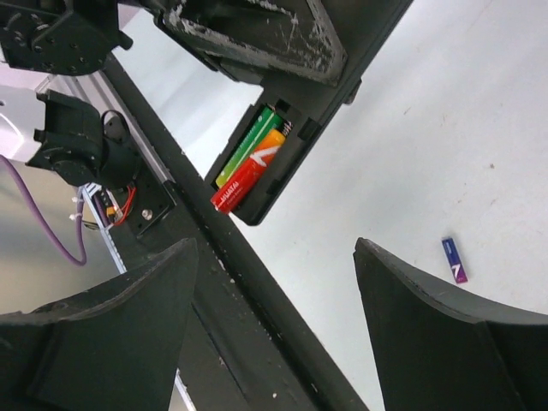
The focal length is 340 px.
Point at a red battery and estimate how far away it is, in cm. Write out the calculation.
Position in the image: (231, 194)
Opposite edges: (217, 209), (283, 135)
Apparent span = √((283 − 217)² + (209 − 135)²) = 99 px
Real span ≈ 4.4 cm
Depth = focal length × real span ÷ apparent span = 340 × 4.4 ÷ 99 = 15.1 cm
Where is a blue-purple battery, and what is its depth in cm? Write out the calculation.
Position in the image: (449, 248)
Opposite edges: (446, 238), (462, 283)
Apparent span = √((462 − 446)² + (283 − 238)²) = 48 px
Real span ≈ 4.3 cm
Depth = focal length × real span ÷ apparent span = 340 × 4.3 ÷ 48 = 30.5 cm
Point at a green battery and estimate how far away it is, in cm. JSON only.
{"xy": [269, 120], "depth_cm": 15.1}
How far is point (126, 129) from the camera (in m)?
0.495
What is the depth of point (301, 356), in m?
0.355
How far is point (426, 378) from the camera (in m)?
0.077
